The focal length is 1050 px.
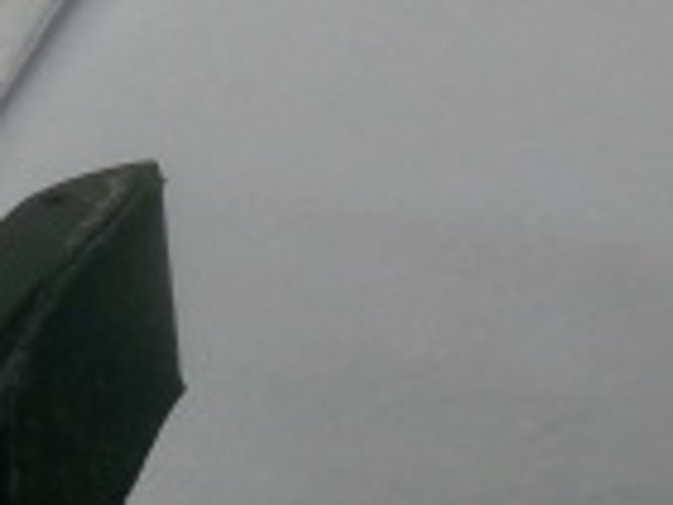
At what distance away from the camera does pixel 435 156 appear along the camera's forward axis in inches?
7.88

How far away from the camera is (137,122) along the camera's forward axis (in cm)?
21.7

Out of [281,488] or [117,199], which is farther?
[281,488]

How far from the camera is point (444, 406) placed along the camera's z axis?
0.544ft

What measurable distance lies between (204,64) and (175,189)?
0.04 m

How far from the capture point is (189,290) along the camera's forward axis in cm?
18.8

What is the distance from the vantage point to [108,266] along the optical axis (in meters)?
0.09

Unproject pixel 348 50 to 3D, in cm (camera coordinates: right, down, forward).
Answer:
(0.3, -4.3, 22.3)

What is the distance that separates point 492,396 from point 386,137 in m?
0.06

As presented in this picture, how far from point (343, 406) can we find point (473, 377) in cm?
2.1

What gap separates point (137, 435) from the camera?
0.305 ft

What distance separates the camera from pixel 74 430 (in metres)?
0.08

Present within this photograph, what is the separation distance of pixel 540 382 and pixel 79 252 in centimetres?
9.9

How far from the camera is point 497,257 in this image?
0.600 feet

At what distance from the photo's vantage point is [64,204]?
0.09 metres

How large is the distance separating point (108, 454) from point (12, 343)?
0.052 ft

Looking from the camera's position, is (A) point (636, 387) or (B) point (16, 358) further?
(A) point (636, 387)

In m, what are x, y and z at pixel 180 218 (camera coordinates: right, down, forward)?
(-0.028, -0.007, 0.199)

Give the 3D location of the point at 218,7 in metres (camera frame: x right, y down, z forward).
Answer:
(-0.026, -0.055, 0.239)

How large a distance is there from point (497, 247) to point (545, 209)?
0.01 meters
